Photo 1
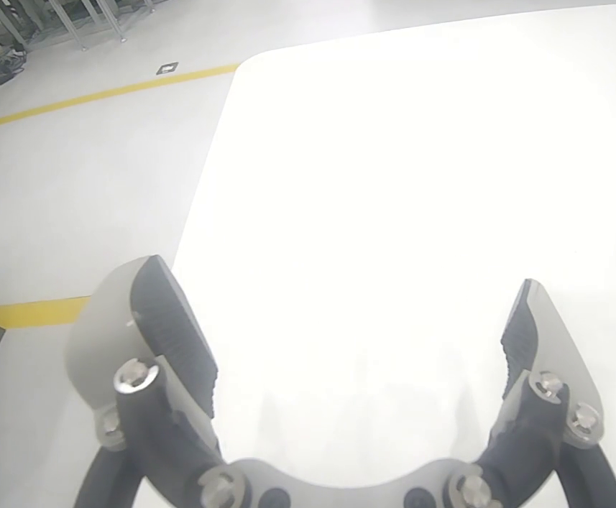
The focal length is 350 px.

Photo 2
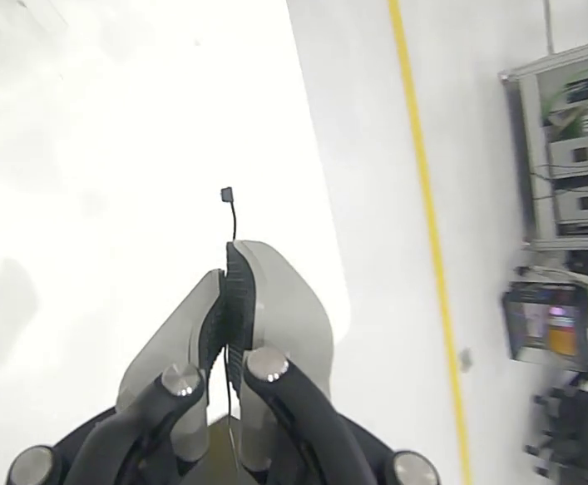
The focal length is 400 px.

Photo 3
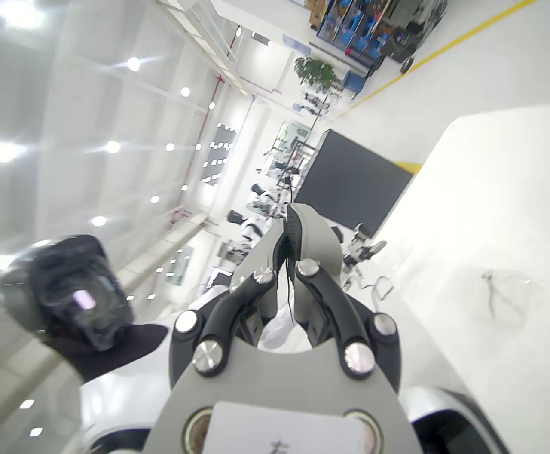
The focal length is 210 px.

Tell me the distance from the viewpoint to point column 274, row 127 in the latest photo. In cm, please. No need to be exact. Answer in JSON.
{"answer_cm": 666}
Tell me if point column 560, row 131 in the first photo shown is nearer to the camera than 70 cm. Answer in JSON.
{"answer": true}
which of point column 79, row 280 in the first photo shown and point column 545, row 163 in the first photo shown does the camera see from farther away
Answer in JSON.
{"answer": "point column 79, row 280 in the first photo shown"}
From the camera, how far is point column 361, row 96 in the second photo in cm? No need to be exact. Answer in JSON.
{"answer_cm": 194}
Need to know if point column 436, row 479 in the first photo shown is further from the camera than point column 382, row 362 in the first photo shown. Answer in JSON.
{"answer": false}
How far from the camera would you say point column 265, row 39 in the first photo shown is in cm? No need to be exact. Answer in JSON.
{"answer_cm": 224}
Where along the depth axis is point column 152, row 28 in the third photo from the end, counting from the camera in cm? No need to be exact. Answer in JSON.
{"answer_cm": 282}
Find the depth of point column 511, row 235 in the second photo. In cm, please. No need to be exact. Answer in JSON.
{"answer_cm": 299}
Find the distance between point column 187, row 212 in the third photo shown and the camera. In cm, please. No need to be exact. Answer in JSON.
{"answer_cm": 695}
